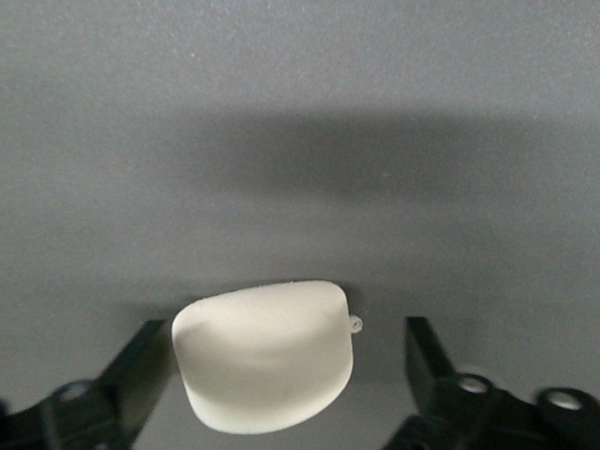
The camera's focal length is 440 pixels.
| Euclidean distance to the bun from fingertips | 1 in |
